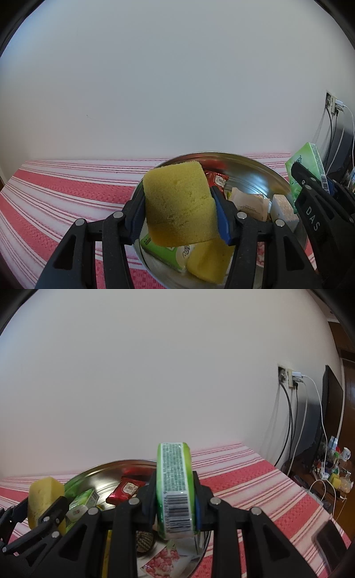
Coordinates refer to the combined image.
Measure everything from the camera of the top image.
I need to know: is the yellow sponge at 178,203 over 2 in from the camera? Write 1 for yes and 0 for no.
1
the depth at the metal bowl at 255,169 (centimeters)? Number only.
22.2
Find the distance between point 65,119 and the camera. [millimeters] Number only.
246
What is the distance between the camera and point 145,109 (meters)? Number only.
0.268
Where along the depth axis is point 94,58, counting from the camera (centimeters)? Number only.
19.3
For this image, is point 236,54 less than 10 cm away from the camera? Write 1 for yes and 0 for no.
0
